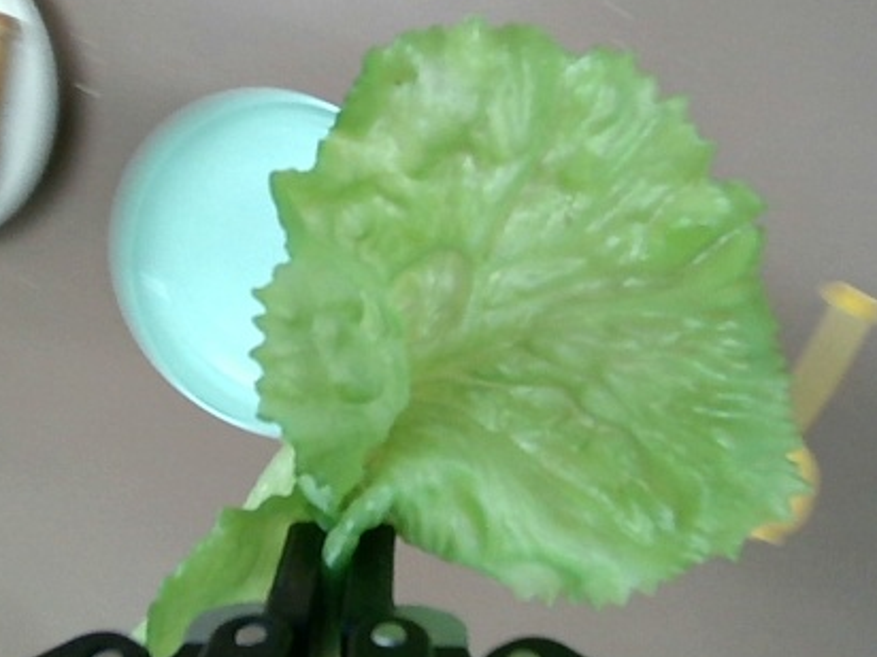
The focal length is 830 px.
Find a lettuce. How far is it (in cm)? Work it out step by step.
Pixel: (533, 326)
Opposite edges: (413, 32), (475, 569)
Size in pixels = √((475 − 413)² + (569 − 32)²) = 541 px
Real size ≈ 10.2 cm
Depth = focal length × real size ÷ size in pixels = 830 × 10.2 ÷ 541 = 15.6 cm
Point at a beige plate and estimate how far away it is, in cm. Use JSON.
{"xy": [37, 113], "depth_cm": 49.0}
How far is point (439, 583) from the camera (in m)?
0.51
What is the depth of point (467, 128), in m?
0.16
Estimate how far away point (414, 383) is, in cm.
16.0
